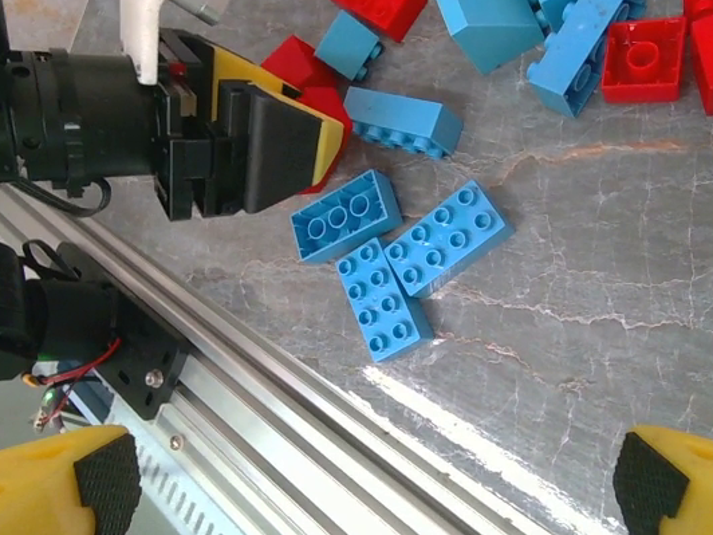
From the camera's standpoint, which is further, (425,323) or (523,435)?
(425,323)

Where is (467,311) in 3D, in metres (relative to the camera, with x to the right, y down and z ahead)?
(0.060, 0.024, 0.283)

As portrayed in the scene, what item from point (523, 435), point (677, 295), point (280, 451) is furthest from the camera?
point (280, 451)

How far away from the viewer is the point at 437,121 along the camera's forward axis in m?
0.27

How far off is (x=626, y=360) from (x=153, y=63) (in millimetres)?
252

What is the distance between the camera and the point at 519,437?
0.857ft

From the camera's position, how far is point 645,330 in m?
0.24

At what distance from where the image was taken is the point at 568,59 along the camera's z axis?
236 millimetres

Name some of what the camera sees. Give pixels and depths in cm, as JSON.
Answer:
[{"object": "aluminium rail", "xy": [315, 431], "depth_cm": 33.1}]

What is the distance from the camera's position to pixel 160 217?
1.423ft

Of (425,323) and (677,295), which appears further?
(425,323)

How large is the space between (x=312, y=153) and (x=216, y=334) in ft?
0.60

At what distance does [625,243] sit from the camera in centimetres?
24.4

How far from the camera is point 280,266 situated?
1.173 ft

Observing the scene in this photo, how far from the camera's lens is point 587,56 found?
234mm

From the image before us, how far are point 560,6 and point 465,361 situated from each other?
0.613 feet

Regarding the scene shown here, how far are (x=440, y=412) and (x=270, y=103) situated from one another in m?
0.18

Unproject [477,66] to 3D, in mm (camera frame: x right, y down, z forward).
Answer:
(67, -111, 284)
